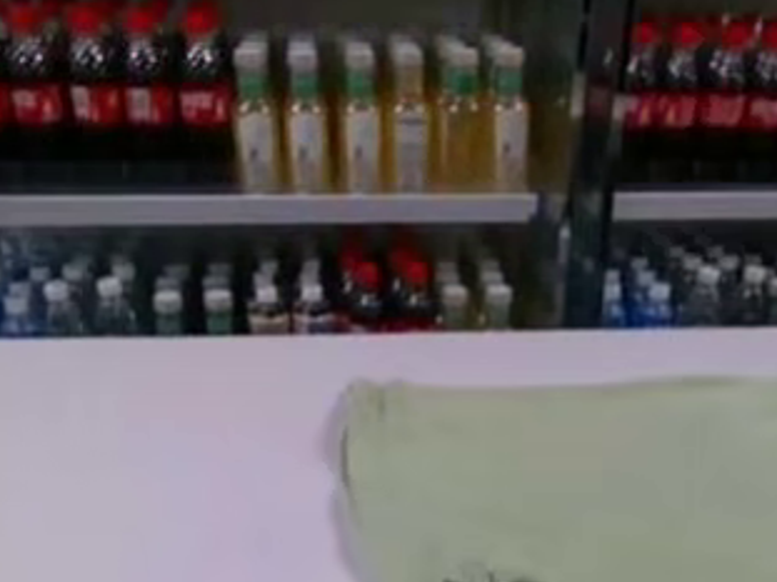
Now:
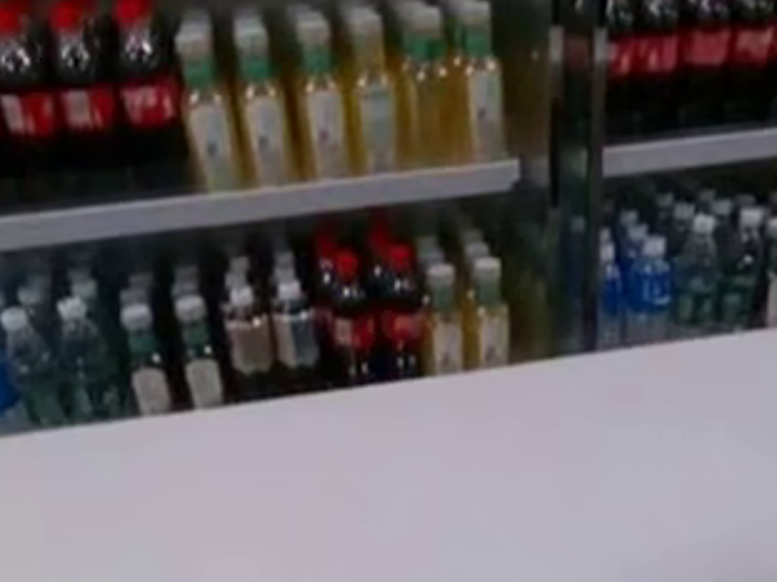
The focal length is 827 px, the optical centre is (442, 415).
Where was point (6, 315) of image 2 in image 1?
[49, 287]
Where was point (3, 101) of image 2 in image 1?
[74, 90]
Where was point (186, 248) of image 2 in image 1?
[222, 247]
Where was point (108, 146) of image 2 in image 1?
[162, 141]
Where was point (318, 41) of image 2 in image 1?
[363, 66]
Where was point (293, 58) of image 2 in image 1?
[339, 80]
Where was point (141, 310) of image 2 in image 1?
[172, 296]
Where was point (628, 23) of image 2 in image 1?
[649, 80]
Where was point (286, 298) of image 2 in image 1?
[307, 300]
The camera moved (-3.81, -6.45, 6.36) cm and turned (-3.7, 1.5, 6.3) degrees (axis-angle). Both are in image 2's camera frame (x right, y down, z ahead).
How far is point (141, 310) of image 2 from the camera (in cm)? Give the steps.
Match in image 1: (172, 296)
Lens distortion: small
Without the rotation = (172, 296) rotated by (3.7, -1.5, -6.3) degrees = (130, 272)
Parallax in y = 272 − 310 = -38 px
Pixels from centre = 272 − 415 = -143 px
Depth = (focal length × move down − pixels from centre × move ahead) ÷ parallax = (827 × (-6.45) − (-143) × 6.36) ÷ (-38) = (-5334.15 − (-909.48)) ÷ (-38) = -4424.67 ÷ (-38) = 116.4 cm
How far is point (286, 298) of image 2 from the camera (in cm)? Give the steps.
Match in image 1: (307, 300)
Lens distortion: small
Without the rotation = (307, 300) rotated by (3.7, -1.5, -6.3) degrees = (268, 261)
Parallax in y = 261 − 298 = -37 px
Pixels from centre = 261 − 415 = -154 px
Depth = (focal length × move down − pixels from centre × move ahead) ÷ parallax = (827 × (-6.45) − (-154) × 6.36) ÷ (-37) = (-5334.15 − (-979.44)) ÷ (-37) = -4354.71 ÷ (-37) = 117.7 cm
